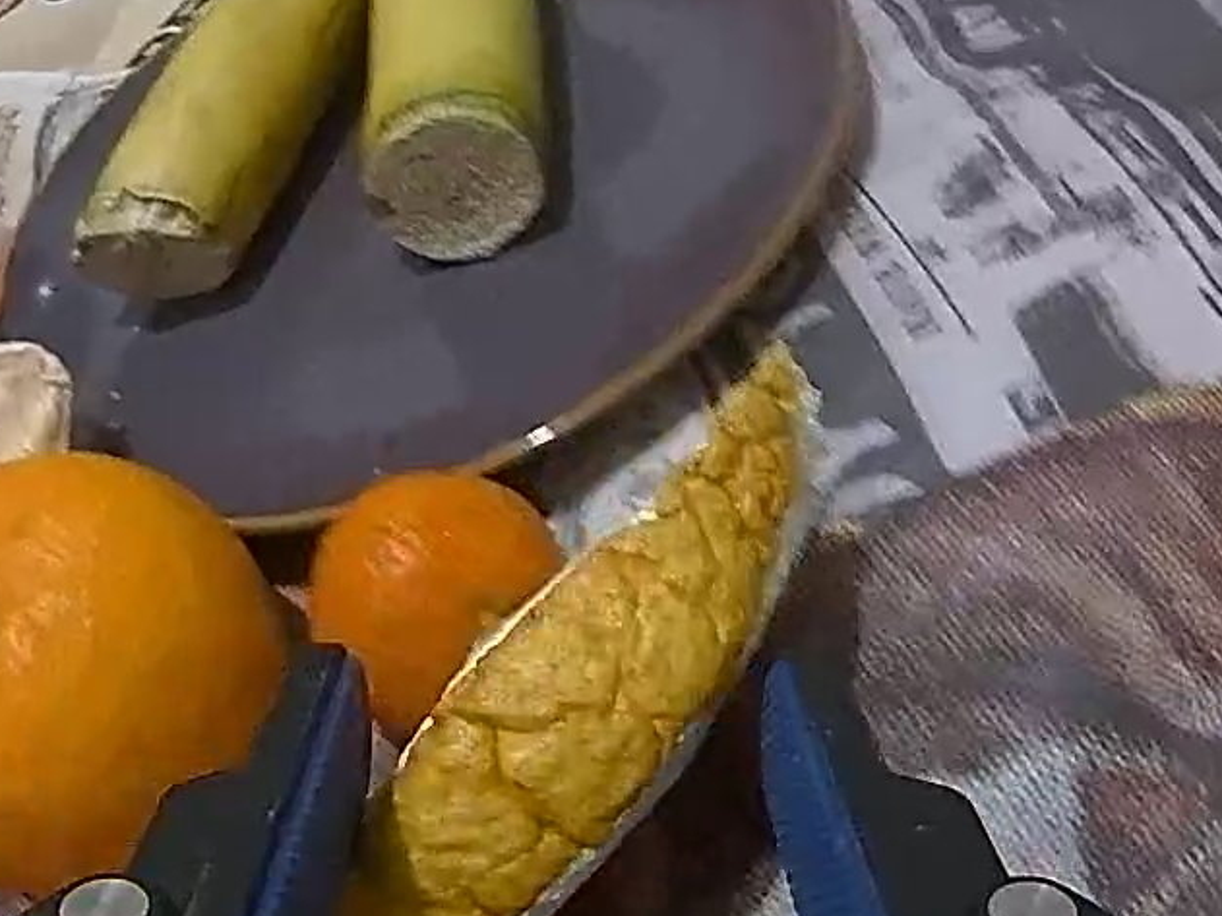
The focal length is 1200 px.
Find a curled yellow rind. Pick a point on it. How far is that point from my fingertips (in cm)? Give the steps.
Where the fingertips would meet: pixel (566, 726), depth: about 12.9 cm
Curled yellow rind: pixel (612, 682), depth: about 11.1 cm
Ahead = object depth - fingertip depth = 11.1 - 12.9 = -1.8 cm
Right of the fingertips: about 0.4 cm
Down from the fingertips: about -1.0 cm
Straight-line distance = sqrt(ahead^2 + right^2 + down^2) = sqrt((-1.8)^2 + 0.4^2 + (-1.0)^2) = 2.1 cm
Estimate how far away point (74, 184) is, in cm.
27.8
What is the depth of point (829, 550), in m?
0.169
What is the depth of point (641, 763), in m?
0.108
